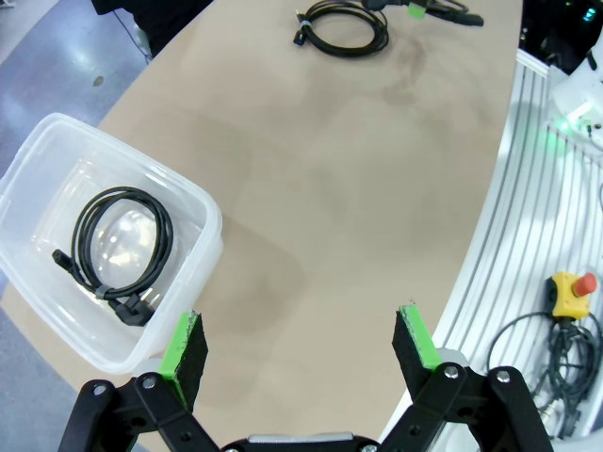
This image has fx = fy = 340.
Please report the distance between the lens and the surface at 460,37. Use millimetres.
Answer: About 529 millimetres
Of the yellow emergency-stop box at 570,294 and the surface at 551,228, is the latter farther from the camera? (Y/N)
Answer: Y
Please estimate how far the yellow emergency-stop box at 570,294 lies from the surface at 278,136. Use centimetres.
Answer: About 57.4 centimetres
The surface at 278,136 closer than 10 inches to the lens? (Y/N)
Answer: N
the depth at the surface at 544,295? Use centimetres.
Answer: About 53.5 centimetres
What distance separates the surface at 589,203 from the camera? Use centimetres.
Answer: About 58.4 centimetres
